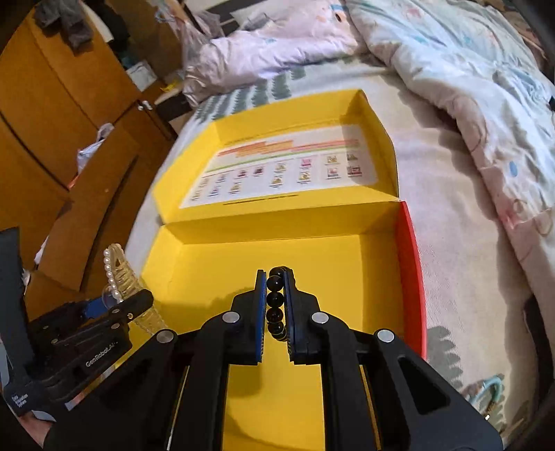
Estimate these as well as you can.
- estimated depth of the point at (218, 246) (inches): 12.0
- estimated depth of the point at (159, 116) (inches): 50.0
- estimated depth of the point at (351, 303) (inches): 7.7
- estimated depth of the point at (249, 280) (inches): 10.0
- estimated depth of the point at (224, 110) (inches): 21.9
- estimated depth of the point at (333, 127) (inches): 13.4
